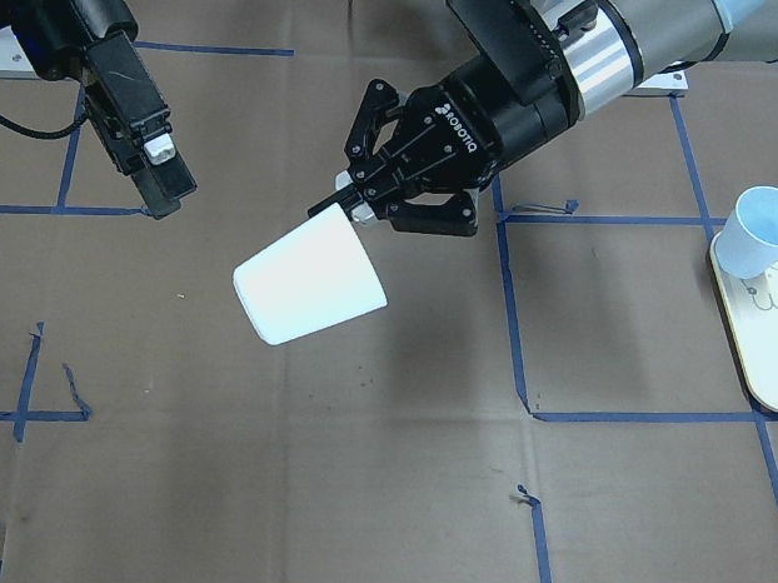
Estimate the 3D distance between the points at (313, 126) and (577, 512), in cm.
52.3
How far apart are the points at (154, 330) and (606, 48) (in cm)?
53.5
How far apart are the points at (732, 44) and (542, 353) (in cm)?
35.8
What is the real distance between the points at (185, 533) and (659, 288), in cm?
55.5
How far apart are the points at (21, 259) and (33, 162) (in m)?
0.128
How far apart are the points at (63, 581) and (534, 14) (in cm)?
61.0
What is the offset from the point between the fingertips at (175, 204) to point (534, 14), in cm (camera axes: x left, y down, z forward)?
-22.8, -10.1, -9.7
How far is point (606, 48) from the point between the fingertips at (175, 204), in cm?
30.2
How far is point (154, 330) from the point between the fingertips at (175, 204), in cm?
31.8
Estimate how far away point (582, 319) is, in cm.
92.3
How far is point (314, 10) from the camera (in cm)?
112.7
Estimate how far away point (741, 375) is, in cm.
89.4
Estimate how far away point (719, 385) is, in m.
0.893
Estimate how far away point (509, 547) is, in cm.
79.8
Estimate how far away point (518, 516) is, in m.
0.813
